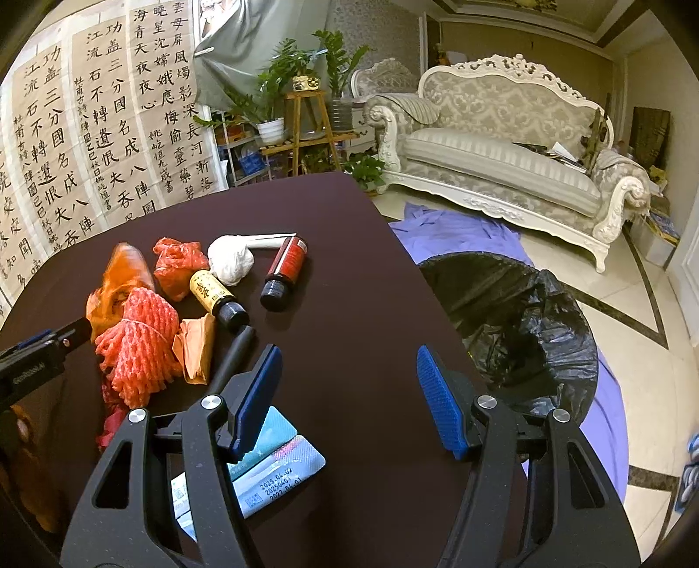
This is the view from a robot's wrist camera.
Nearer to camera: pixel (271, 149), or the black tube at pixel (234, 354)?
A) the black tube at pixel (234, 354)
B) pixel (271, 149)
A) the black tube at pixel (234, 354)
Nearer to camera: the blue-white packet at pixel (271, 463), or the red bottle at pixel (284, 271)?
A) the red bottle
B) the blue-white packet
B) the blue-white packet
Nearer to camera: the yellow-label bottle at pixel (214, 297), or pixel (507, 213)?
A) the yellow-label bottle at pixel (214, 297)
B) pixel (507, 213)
A) the yellow-label bottle at pixel (214, 297)
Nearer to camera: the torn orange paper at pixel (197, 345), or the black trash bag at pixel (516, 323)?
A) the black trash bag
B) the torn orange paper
B) the torn orange paper
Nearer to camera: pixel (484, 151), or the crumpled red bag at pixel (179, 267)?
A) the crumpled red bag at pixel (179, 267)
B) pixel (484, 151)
A) the crumpled red bag at pixel (179, 267)
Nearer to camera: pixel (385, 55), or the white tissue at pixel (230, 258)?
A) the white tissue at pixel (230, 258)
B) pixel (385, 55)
A) the white tissue at pixel (230, 258)
